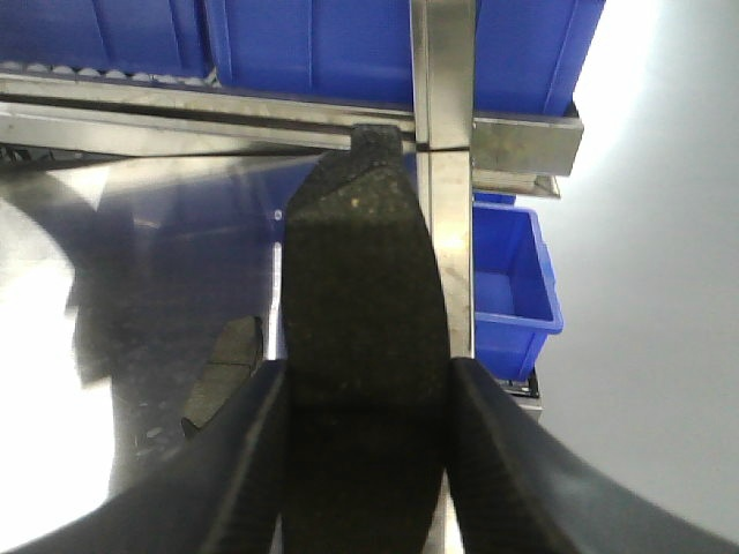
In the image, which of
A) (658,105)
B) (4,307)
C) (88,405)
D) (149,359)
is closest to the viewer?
(88,405)

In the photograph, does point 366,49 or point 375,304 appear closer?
point 375,304

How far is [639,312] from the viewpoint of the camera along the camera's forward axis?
160.3cm

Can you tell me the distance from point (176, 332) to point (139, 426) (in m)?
0.09

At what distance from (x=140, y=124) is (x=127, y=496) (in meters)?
0.68

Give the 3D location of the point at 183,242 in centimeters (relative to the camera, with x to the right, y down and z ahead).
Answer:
(-17.7, -1.5, 54.5)

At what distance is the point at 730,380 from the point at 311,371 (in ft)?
5.24

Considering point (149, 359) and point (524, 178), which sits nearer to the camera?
point (149, 359)

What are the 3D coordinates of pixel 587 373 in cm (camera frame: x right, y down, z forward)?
(55.1, 29.1, 144.1)

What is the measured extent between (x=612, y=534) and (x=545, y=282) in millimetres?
1077

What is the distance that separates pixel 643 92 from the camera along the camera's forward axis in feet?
8.57

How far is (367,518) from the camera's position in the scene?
0.12 m

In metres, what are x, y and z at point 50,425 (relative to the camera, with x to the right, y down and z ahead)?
(-0.218, 0.115, 0.394)

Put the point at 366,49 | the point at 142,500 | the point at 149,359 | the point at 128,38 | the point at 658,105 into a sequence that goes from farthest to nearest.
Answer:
the point at 658,105
the point at 128,38
the point at 366,49
the point at 149,359
the point at 142,500

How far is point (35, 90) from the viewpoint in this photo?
703 mm

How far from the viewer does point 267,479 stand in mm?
95

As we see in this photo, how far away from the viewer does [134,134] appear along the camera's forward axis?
0.68 m

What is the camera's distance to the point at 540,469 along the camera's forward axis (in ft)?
0.26

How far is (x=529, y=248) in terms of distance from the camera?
47.36 inches

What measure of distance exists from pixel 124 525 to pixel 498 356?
1.10 m

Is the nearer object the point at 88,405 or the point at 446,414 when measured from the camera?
the point at 446,414

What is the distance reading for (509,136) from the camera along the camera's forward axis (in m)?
0.68

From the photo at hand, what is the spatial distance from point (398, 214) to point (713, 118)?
9.007 ft
